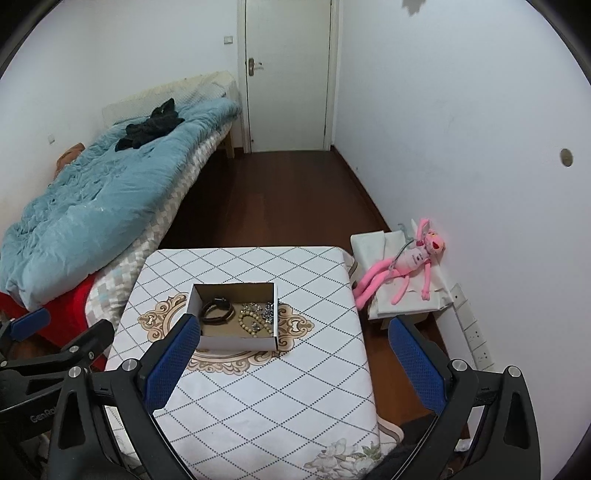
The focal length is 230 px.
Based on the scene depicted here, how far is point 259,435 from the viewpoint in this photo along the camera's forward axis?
294mm

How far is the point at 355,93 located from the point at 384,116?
1.804 feet

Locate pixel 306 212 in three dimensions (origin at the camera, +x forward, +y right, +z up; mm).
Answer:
(1489, 81, 250)

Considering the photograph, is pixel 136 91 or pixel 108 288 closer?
pixel 108 288

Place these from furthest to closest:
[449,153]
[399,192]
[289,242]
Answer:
[289,242], [399,192], [449,153]

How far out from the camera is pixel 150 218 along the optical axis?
676 mm

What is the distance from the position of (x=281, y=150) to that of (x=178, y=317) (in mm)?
2207

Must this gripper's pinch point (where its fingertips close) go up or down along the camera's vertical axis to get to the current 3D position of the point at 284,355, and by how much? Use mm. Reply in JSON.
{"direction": "down", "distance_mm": 166}

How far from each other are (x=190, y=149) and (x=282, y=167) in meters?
1.07

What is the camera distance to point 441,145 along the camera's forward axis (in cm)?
68.5

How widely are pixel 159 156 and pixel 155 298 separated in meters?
0.67

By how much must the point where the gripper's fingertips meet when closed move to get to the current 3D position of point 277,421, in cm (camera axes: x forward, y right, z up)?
(18.5, -2.9, -26.2)

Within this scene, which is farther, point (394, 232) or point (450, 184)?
point (394, 232)

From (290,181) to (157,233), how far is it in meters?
1.29

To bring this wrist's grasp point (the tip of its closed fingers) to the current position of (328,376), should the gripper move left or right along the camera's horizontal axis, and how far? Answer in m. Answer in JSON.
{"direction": "right", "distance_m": 0.063}

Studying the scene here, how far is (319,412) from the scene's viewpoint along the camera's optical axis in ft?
1.07

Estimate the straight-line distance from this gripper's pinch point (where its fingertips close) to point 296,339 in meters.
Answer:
0.34

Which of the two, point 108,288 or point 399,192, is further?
point 399,192

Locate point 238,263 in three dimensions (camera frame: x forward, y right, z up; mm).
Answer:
(578, -143, -32)

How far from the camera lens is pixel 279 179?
1.82 m

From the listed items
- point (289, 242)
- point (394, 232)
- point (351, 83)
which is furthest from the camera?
point (351, 83)

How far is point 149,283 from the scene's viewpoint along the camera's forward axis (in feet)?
1.69

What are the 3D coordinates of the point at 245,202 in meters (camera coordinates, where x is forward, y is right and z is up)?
(1.568, -0.340, 0.342)

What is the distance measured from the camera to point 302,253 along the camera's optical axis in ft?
1.99

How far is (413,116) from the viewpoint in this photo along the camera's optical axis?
82.0 cm

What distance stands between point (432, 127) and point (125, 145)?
1817mm

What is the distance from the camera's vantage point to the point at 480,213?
55.2 cm
